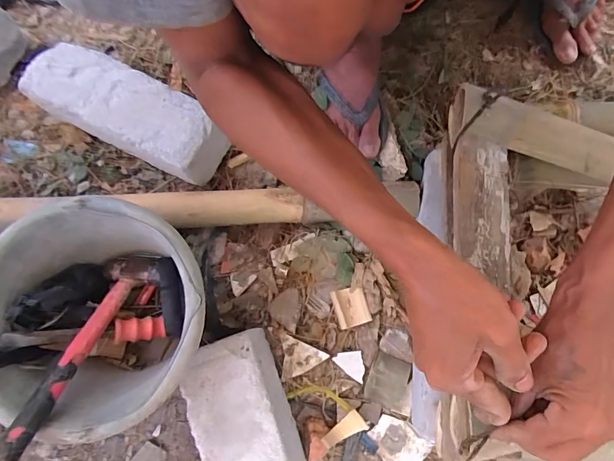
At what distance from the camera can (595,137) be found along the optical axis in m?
0.413

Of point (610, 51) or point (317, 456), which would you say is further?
point (610, 51)

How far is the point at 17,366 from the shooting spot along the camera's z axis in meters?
0.499

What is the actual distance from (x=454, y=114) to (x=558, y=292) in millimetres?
258

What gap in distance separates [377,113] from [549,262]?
34.9cm

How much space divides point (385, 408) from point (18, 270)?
0.502m

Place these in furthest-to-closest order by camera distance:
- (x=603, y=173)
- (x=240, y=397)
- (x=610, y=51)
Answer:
1. (x=610, y=51)
2. (x=240, y=397)
3. (x=603, y=173)

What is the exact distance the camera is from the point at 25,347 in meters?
0.519

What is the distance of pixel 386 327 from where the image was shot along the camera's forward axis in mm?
605

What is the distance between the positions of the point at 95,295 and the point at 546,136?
609mm

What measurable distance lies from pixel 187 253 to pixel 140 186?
248 millimetres

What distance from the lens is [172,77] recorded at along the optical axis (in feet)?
2.278

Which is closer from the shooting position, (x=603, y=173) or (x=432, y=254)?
(x=432, y=254)

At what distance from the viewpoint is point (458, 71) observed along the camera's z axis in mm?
642

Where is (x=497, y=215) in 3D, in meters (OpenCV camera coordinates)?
(0.208, -0.016, 0.426)

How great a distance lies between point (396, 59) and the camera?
665 millimetres

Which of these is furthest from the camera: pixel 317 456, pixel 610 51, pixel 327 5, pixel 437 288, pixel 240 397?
pixel 610 51

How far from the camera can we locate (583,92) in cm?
61.4

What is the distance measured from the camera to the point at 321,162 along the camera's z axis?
31.8cm

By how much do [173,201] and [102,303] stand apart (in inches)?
6.38

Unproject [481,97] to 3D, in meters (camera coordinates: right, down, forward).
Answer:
(0.195, -0.148, 0.438)

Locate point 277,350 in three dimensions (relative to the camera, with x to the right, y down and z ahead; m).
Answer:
(-0.041, 0.179, 0.614)

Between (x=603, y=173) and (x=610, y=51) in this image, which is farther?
(x=610, y=51)
